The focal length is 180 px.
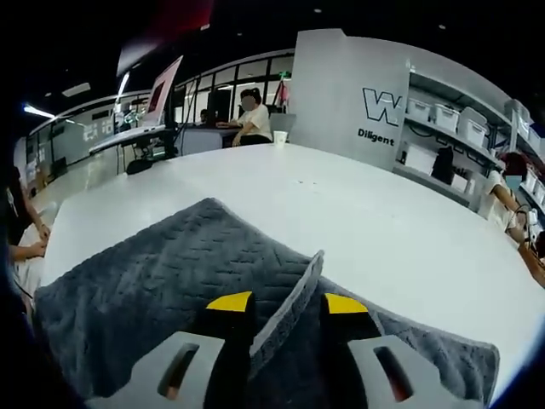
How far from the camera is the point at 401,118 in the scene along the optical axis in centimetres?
133.3

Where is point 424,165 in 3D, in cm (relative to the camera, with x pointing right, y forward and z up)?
(159.6, 151.4, 53.6)

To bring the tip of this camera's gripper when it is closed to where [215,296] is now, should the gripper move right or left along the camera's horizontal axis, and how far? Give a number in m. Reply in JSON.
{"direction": "left", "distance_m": 0.067}

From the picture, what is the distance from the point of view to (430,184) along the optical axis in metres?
1.702

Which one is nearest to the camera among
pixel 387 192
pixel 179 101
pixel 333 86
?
pixel 387 192

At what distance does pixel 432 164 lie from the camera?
1.471 m

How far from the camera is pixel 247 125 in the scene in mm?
1838

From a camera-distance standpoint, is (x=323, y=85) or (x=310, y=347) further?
(x=323, y=85)

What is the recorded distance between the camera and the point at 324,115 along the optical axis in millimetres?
2264

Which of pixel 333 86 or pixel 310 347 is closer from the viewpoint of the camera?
pixel 310 347

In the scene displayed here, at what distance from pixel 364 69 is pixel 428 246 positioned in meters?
2.664

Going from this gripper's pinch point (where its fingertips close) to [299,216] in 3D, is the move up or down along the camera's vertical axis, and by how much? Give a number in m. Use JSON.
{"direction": "up", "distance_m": 0.051}

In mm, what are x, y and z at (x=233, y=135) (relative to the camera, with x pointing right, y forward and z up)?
(-586, 1957, 924)

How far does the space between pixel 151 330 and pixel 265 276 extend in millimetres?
116

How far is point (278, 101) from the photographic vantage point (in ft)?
7.496

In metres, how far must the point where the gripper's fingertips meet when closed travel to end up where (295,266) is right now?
0.048

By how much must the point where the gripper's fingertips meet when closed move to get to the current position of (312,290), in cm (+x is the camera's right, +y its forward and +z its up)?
(1.6, 2.6, -1.6)

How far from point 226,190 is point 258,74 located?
4.115 m

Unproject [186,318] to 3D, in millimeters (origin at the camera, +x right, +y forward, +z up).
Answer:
(-75, 107, -81)

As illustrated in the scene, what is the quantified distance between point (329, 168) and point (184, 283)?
583 millimetres

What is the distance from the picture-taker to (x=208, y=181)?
373 mm

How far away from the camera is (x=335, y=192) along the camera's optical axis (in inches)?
15.72

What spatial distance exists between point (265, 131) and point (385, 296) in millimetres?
2125

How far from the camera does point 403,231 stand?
282 millimetres

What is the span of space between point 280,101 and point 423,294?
274.4 centimetres

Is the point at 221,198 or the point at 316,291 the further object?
the point at 221,198

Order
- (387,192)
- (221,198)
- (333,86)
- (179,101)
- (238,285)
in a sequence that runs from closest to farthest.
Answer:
1. (238,285)
2. (221,198)
3. (387,192)
4. (333,86)
5. (179,101)
